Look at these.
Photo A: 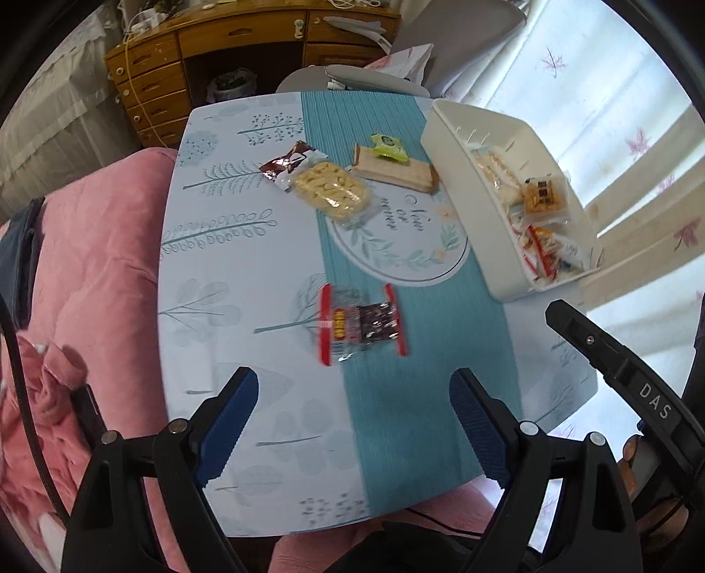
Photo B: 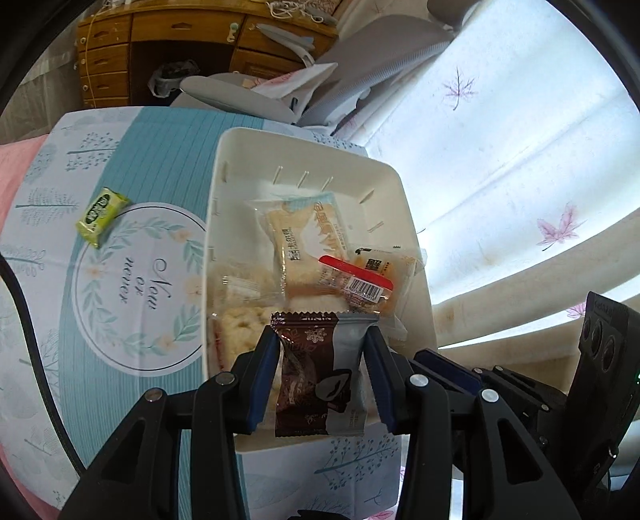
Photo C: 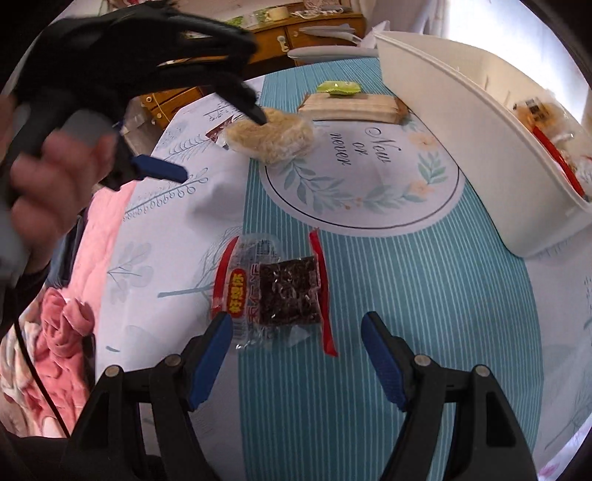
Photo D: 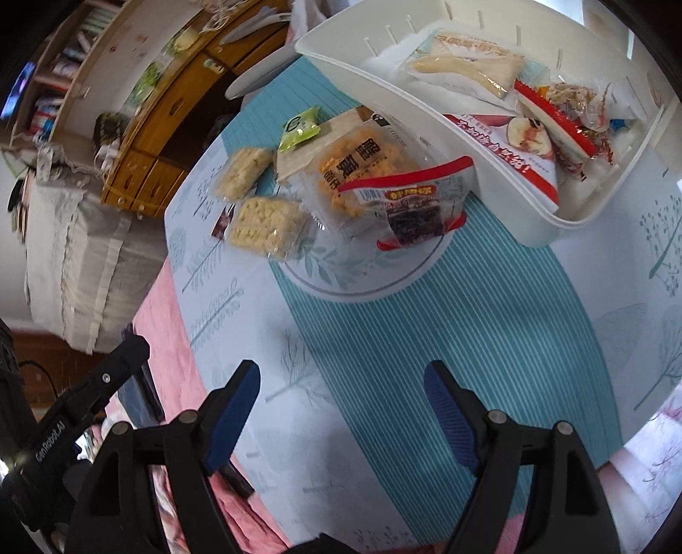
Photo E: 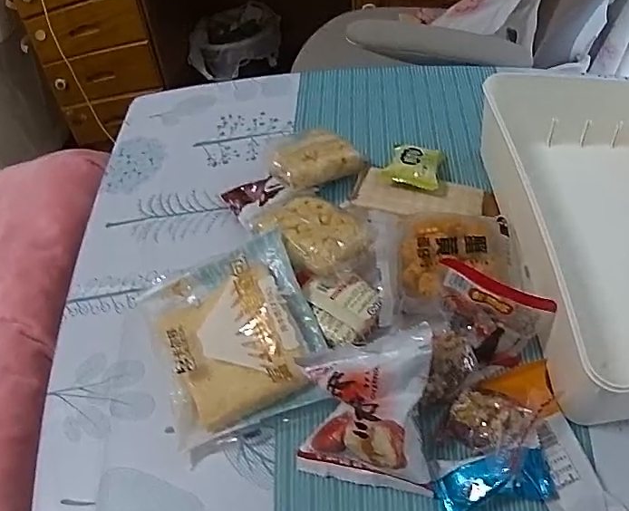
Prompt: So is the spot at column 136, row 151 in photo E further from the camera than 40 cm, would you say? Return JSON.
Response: {"value": true}

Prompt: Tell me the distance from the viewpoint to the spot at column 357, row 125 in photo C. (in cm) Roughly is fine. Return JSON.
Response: {"value_cm": 22}

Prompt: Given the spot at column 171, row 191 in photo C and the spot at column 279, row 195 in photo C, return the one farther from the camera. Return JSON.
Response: {"value": "spot at column 171, row 191 in photo C"}

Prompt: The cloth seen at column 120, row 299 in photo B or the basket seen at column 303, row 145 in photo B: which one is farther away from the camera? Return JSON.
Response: {"value": "basket"}

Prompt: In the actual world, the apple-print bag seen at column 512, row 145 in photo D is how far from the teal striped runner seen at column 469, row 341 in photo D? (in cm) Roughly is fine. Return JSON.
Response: {"value_cm": 15}

